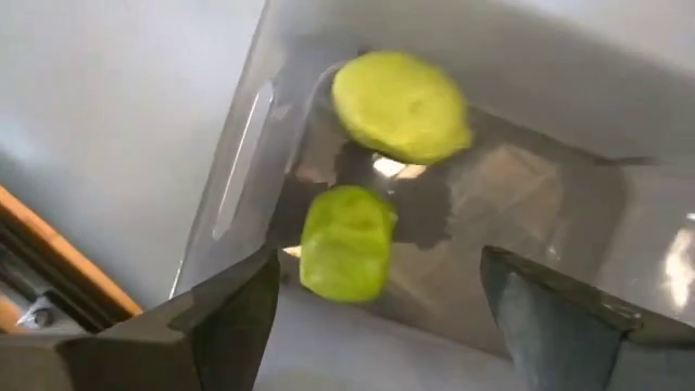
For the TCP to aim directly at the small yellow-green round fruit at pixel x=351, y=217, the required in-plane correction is 0.4 in to the left and 0.2 in up.
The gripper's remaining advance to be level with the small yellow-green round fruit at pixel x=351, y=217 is 1.0 in.
